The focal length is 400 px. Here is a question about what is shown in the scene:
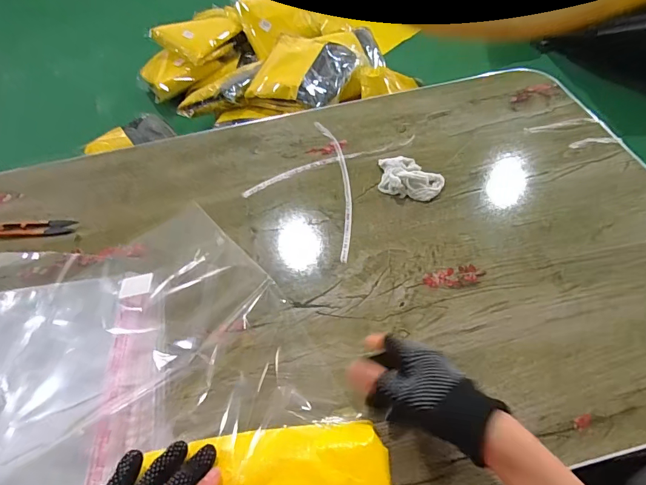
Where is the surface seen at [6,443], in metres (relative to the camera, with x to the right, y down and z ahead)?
(-0.316, 0.201, 0.405)

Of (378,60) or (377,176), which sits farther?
(378,60)

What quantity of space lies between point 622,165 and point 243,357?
1.928 ft

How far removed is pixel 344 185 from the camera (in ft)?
1.95

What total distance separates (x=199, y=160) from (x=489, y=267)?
461mm

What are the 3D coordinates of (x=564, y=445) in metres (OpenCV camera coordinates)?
(0.227, 0.191, 0.381)

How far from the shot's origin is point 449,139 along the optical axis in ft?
2.09

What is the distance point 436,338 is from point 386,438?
120mm

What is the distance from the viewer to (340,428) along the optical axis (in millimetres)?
333

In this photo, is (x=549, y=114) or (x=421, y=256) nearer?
(x=421, y=256)

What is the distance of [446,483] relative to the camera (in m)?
0.37

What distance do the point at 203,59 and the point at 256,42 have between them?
8.76 inches

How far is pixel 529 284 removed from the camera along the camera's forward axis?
47.9cm

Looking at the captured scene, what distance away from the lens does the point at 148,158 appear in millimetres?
678

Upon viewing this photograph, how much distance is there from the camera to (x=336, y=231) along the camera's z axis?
1.803 ft

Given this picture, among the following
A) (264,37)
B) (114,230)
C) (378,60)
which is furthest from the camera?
(264,37)

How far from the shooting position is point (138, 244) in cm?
55.8

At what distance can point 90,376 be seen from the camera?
1.468 feet

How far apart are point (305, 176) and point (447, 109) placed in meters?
0.28

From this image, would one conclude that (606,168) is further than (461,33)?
No

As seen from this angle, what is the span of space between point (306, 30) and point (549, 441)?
1506mm

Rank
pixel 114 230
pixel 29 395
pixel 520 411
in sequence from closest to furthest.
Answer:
pixel 520 411 < pixel 29 395 < pixel 114 230

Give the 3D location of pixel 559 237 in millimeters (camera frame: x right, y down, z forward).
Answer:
(303, -7, 519)
